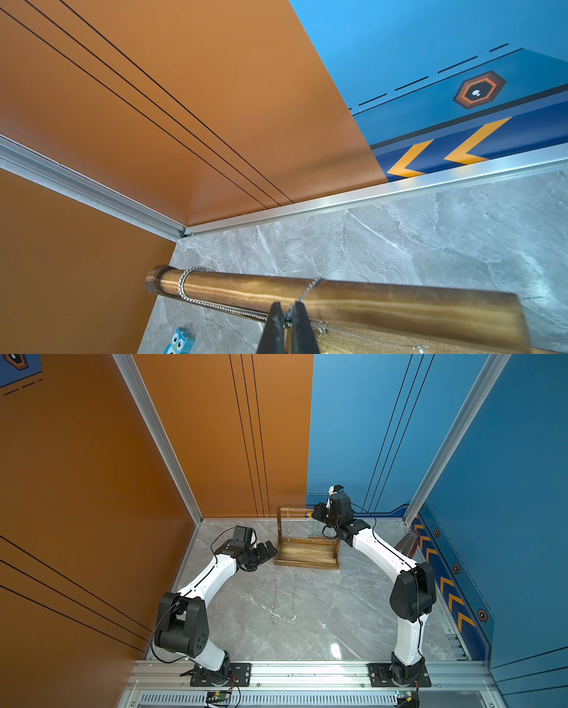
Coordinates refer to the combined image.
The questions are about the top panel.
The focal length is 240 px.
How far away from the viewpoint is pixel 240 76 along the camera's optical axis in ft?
0.986

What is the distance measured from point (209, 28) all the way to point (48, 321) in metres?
0.627

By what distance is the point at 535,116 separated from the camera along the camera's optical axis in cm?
28.7

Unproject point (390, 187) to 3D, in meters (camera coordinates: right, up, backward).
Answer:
(0.180, -0.016, -0.406)

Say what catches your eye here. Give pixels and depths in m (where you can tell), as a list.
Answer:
- necklace (308, 290)
- stand (416, 306): 0.087 m

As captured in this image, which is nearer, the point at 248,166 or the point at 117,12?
the point at 117,12

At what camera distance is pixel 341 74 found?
0.915 feet

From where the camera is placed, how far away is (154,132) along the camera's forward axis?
411 mm

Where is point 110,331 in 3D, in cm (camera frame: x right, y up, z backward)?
(-40.4, -33.8, -57.2)

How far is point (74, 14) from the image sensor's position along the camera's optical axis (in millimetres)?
268

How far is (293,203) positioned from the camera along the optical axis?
0.521 m

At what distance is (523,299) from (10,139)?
0.846m

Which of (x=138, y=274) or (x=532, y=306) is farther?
(x=138, y=274)

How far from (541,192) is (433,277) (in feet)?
0.508

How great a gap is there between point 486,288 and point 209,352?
17.58 inches

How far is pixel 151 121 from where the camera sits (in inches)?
15.34

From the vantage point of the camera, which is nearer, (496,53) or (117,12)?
(496,53)

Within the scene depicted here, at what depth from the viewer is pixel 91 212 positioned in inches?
23.41
